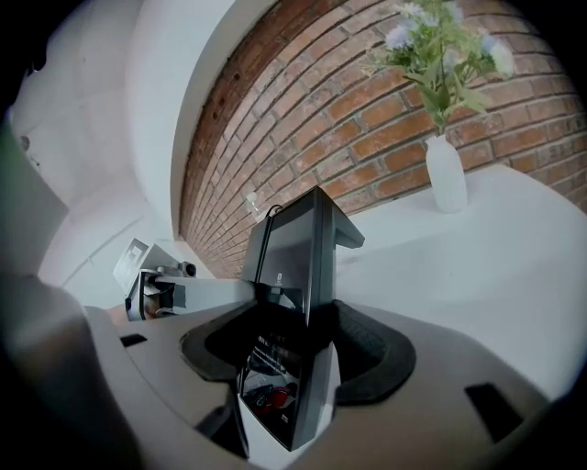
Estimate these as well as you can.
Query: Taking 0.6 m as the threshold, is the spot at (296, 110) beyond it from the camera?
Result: no
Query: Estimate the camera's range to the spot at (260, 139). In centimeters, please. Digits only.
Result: 42.4
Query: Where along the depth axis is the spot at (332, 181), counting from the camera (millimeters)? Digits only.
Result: 394
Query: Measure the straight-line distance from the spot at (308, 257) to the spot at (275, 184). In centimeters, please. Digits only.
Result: 45.9
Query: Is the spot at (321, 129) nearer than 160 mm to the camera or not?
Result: no
